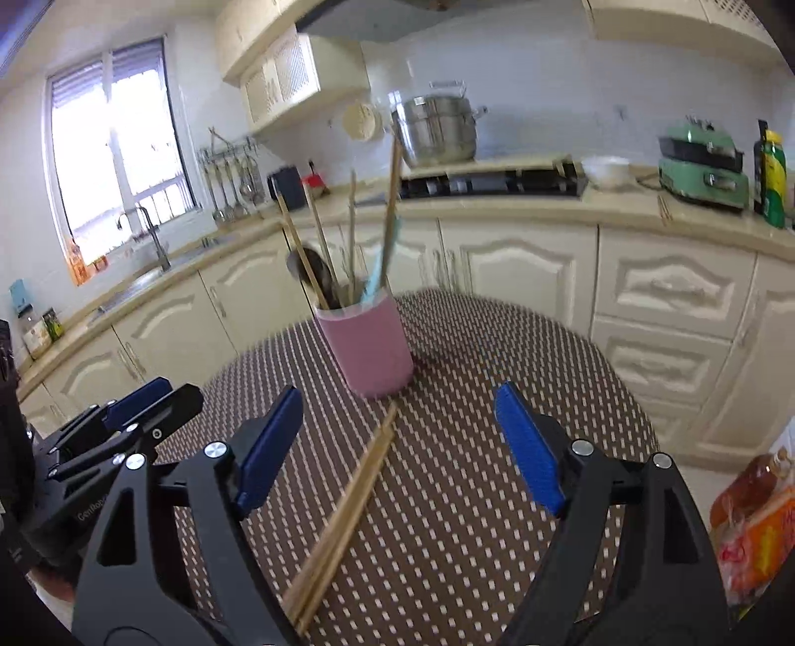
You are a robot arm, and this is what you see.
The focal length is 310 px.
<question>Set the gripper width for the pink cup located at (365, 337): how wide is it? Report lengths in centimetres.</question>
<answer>Maybe 7.7 cm.</answer>
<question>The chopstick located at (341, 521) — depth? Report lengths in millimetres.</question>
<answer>About 195 mm.</answer>
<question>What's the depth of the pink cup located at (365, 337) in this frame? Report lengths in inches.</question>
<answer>That's 11.4 in.</answer>
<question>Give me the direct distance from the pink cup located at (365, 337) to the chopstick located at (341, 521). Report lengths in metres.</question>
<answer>About 0.169 m, straight-line.</answer>
